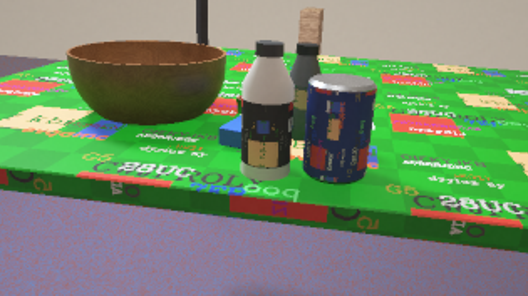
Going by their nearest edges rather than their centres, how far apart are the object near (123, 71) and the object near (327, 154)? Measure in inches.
7.7
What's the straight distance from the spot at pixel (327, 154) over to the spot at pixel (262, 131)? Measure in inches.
2.9
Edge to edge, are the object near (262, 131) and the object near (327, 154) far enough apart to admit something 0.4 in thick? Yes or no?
Yes
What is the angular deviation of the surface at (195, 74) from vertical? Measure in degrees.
3
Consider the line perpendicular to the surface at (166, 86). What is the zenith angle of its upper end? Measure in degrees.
83
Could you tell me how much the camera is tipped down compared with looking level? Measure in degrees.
21
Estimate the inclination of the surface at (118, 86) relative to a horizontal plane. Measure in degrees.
83
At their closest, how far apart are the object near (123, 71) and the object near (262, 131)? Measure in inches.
5.9
